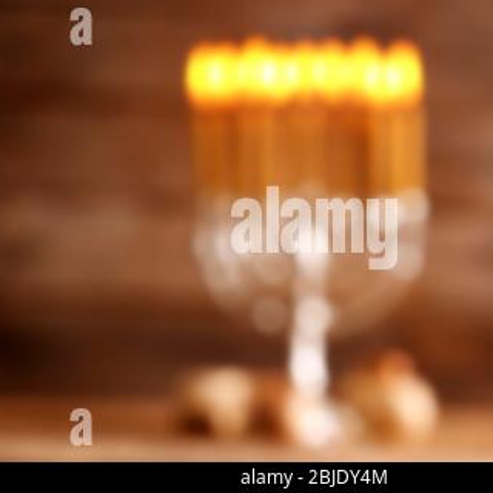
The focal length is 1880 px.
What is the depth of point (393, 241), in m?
2.076
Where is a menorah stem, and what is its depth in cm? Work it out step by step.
Position in the image: (311, 353)
Endpoints: (308, 253), (315, 446)
Span in pixels = sqrt((315 - 308)^2 + (446 - 253)^2) = 193 px
True span ≈ 18.5 cm
Distance = focal length * true span / span in pixels = 1880 * 18.5 / 193 = 180.2 cm
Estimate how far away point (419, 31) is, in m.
2.059
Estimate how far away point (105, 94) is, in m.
2.076
